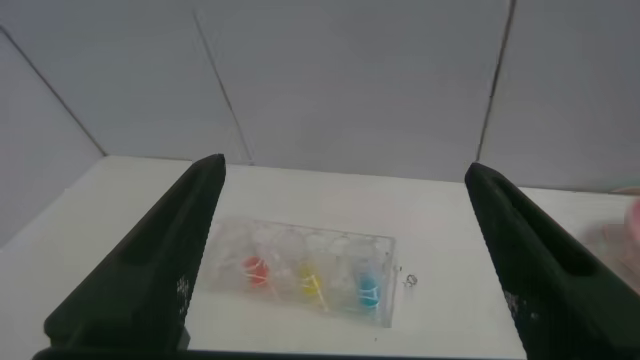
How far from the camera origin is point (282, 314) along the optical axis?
16.49 inches

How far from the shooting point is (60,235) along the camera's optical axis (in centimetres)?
58.5

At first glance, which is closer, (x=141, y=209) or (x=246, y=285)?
(x=246, y=285)

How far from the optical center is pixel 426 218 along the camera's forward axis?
0.491m

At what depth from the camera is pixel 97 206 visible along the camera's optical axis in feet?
2.061

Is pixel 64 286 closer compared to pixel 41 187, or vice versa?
pixel 64 286

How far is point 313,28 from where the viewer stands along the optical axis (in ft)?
1.361

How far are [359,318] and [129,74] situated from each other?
0.537 m

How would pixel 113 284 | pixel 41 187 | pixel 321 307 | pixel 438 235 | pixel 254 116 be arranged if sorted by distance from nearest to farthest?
pixel 113 284 → pixel 321 307 → pixel 438 235 → pixel 254 116 → pixel 41 187

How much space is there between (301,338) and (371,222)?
7.75 inches

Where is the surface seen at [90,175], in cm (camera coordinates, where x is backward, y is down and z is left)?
(-70.6, -1.8, 49.8)

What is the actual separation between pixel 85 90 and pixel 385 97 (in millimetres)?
558

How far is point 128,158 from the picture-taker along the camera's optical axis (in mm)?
726

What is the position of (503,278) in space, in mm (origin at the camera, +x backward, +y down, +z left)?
(-94, 28, -54)

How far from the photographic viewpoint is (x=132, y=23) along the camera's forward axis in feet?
1.571

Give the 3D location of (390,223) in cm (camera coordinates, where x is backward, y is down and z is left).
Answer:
(-49.5, 6.1, -11.1)

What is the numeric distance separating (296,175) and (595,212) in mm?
458

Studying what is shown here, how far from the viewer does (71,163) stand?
677 mm

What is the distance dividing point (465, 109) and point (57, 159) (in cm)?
76.0

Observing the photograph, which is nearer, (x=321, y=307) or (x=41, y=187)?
(x=321, y=307)

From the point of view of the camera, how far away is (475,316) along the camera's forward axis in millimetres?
382

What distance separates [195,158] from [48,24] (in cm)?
31.3

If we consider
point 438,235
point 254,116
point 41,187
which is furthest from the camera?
point 41,187
